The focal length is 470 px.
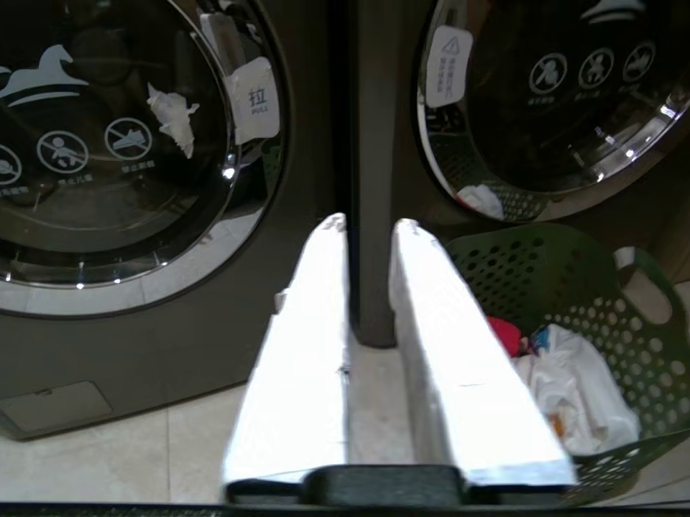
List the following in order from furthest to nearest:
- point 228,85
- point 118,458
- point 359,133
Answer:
point 118,458
point 359,133
point 228,85

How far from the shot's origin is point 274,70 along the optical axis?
561mm

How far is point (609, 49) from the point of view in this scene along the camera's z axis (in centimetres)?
65.8

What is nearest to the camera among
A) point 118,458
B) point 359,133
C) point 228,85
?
point 228,85

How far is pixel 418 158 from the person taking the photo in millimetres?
691

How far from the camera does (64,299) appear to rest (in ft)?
2.13

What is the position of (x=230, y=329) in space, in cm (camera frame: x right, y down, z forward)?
(-20.3, 12.4, 81.5)

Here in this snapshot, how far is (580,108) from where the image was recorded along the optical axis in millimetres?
710

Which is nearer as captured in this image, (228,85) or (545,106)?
(228,85)

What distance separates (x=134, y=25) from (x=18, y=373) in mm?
575

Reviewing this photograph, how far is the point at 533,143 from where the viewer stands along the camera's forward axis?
73.0 centimetres

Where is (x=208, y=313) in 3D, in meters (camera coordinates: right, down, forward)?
(-0.230, 0.092, 0.772)

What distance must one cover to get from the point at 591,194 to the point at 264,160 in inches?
21.83

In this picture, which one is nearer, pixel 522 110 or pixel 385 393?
pixel 522 110

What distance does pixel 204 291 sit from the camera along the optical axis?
0.74m

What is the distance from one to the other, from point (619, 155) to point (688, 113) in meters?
0.12

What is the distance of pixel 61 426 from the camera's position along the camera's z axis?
32.88 inches

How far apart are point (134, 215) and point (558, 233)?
0.68 m

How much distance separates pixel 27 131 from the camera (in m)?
0.51

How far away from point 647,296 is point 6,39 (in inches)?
48.98

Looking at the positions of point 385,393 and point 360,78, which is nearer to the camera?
point 360,78

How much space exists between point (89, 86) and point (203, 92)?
0.12m

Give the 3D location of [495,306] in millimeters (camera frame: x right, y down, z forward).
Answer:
(285, 93, 911)
